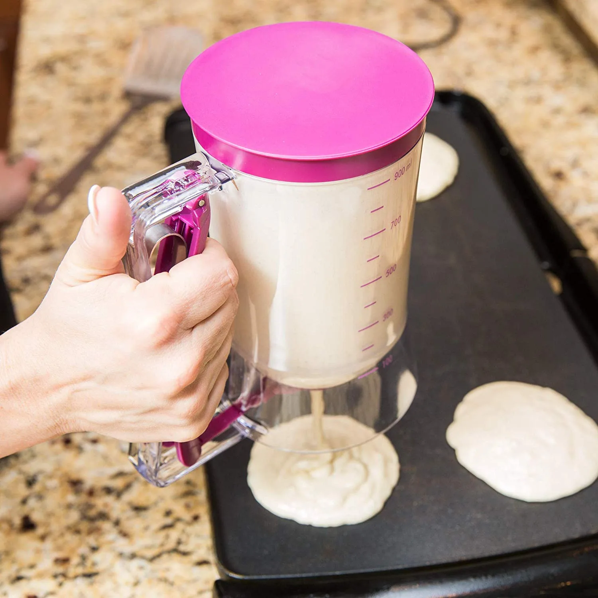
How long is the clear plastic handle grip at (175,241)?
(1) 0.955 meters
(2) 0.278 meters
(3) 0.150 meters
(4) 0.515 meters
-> (3) 0.150 meters
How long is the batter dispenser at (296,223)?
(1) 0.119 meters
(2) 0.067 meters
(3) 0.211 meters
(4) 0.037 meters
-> (3) 0.211 meters
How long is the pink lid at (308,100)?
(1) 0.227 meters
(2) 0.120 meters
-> (2) 0.120 meters
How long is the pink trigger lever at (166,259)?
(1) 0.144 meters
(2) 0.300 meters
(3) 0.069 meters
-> (1) 0.144 meters
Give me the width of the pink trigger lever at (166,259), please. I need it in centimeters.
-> 2.3 centimeters
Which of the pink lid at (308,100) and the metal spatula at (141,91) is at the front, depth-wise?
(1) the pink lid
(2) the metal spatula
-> (1) the pink lid
